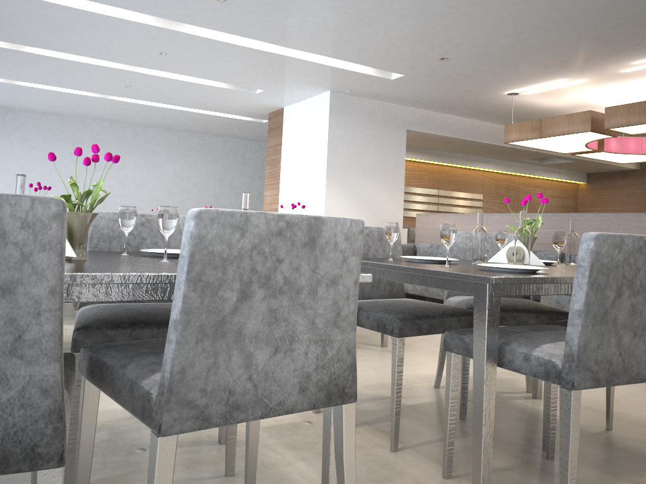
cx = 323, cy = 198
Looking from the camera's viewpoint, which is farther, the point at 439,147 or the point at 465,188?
the point at 465,188

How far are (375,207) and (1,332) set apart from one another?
22.0 ft

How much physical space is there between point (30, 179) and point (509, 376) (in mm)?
8731

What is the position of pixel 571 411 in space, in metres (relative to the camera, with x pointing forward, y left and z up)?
(1.32, -0.59, -0.51)

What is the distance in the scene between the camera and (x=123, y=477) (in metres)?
1.59

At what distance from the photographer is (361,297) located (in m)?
2.32

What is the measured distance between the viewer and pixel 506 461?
72.5 inches

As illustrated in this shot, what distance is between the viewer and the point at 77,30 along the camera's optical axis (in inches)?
207

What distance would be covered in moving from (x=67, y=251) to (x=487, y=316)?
1.05 m

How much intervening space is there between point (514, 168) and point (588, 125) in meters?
4.62

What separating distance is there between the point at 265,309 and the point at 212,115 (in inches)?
325

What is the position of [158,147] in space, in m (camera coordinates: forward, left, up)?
(10.41, 3.08, 0.95)

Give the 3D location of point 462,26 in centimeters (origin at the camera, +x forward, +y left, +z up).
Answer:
(467, -117, 144)

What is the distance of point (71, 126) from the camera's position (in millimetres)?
9663

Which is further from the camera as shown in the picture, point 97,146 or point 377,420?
point 377,420

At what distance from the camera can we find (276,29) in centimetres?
498

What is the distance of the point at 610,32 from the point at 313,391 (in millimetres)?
4655

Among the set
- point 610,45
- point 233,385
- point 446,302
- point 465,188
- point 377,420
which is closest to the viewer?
point 233,385

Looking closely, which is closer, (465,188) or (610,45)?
(610,45)

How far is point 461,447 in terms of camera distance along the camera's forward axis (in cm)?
195

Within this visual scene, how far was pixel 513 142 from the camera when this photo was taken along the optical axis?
261 inches

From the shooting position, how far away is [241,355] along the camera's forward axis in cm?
99

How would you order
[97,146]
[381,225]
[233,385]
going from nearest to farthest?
1. [233,385]
2. [97,146]
3. [381,225]
